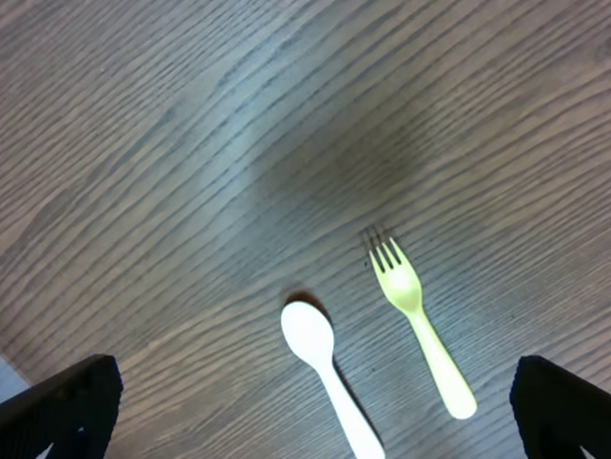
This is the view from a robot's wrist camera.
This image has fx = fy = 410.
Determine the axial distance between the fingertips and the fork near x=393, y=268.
17.1 cm
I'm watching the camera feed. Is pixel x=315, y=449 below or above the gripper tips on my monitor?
below
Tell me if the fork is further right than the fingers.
yep
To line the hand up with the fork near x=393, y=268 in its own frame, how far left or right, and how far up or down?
5.6 cm to the right / 7.0 cm down
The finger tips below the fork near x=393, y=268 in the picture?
yep
